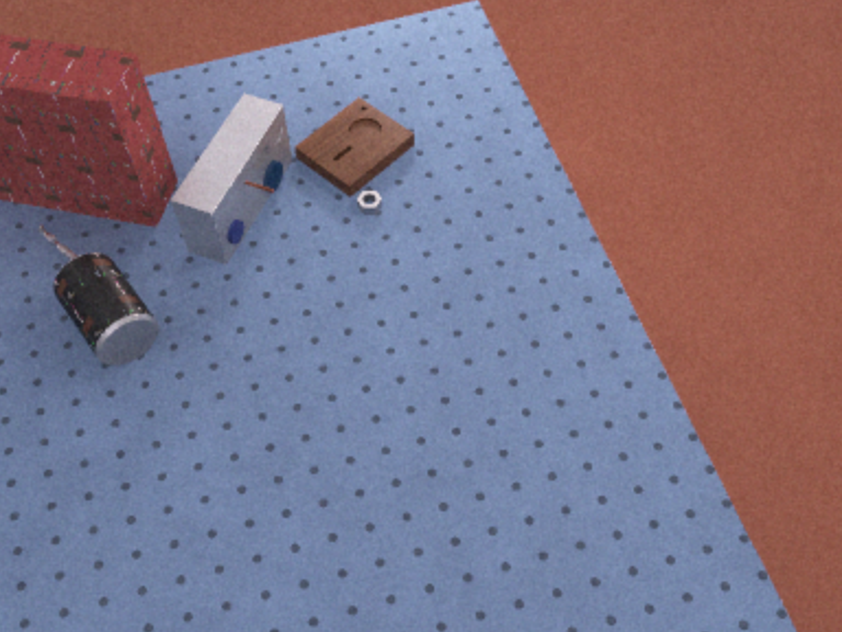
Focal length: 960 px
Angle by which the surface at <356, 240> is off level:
0°
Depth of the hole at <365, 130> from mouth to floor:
5 millimeters
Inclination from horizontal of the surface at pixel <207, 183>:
0°
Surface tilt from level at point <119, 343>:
89°
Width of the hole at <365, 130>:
41 millimeters
